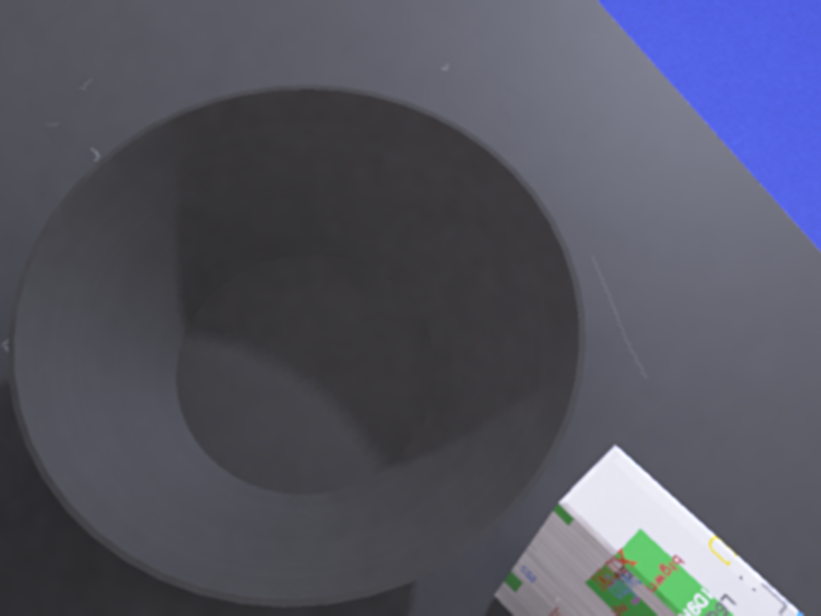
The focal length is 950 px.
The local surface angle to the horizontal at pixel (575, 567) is 90°.
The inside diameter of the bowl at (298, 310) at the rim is 13.7 cm.
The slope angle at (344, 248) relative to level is 45°.
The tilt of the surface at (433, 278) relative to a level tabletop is 46°.
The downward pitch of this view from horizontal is 63°.
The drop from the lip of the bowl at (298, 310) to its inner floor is 3.5 cm.
